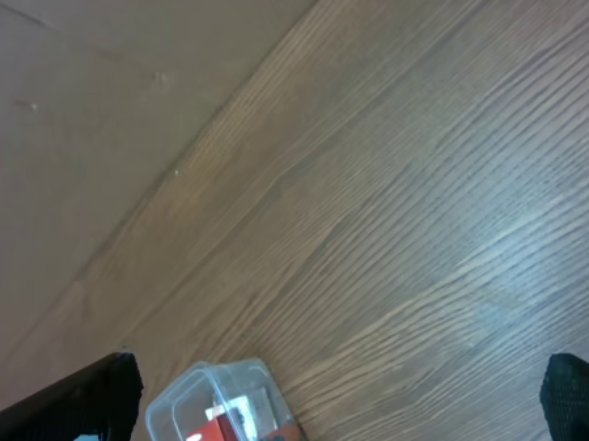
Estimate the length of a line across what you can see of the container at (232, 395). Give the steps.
True size ≈ 16.9 cm
Opposite edges: (147, 408), (288, 408)
Apparent size = 288 − 147 = 141 px
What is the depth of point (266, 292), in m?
0.56
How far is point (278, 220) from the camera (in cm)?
55.4
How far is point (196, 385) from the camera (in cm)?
53.3
